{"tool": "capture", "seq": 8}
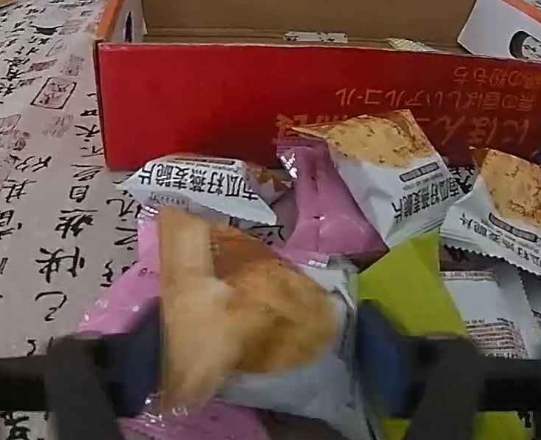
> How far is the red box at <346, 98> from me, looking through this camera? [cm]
27.4 centimetres
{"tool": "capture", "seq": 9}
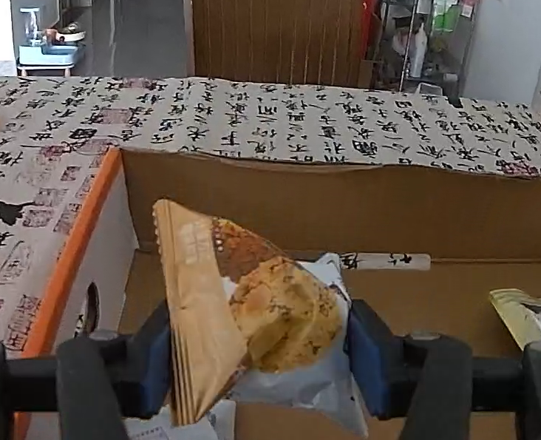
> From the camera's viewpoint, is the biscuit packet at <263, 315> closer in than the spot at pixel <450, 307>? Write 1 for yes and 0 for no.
1
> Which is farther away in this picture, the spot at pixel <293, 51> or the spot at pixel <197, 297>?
the spot at pixel <293, 51>
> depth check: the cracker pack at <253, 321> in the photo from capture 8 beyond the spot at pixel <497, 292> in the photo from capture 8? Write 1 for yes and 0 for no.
0
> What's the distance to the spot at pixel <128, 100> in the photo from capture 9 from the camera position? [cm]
52.3 centimetres
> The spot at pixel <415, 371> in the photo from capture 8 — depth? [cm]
9.6 centimetres
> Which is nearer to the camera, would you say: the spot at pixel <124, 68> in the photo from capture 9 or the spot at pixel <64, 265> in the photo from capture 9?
the spot at pixel <64, 265> in the photo from capture 9
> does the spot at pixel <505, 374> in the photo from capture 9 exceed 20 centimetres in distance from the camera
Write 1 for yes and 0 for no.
0
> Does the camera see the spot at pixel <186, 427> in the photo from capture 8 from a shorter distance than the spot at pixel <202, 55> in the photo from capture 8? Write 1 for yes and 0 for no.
1
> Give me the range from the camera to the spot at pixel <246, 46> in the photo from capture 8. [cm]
24.9 centimetres
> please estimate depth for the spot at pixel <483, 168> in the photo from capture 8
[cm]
23.3 centimetres
